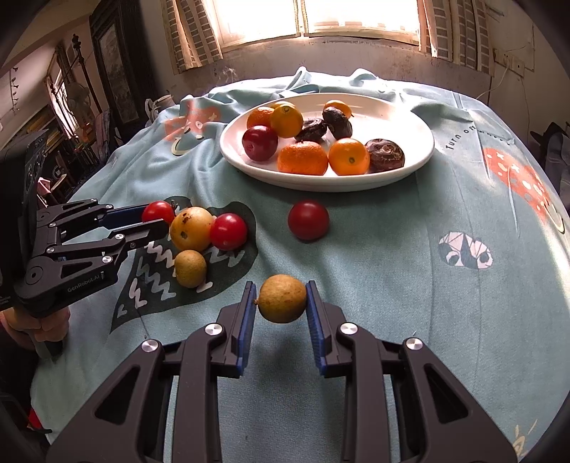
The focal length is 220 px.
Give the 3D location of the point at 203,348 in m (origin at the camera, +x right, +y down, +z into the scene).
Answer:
(-0.027, 0.040, 0.064)

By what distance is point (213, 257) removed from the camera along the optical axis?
6.74 inches

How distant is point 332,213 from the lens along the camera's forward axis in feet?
0.573

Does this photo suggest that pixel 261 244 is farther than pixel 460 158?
No

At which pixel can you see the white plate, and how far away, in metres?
(410,170), 0.153 metres

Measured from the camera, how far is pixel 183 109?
15.78 inches

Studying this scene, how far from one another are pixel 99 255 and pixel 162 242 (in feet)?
0.275

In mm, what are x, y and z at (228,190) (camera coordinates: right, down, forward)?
(-53, -41, 208)

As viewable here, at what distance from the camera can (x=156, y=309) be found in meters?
0.146

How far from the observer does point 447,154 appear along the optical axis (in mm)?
202

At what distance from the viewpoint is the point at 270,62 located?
2.894ft

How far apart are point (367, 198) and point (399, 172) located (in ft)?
0.124

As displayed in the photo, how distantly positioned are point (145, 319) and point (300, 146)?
192 millimetres

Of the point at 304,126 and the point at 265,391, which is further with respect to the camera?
the point at 304,126

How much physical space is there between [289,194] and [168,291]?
0.135 metres

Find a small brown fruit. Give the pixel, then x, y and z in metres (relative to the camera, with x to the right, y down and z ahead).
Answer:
[281,299], at (0.000, 0.033, 0.104)

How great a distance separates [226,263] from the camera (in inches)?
6.53

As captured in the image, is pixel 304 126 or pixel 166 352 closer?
pixel 166 352

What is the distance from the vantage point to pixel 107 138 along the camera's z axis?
1290 mm
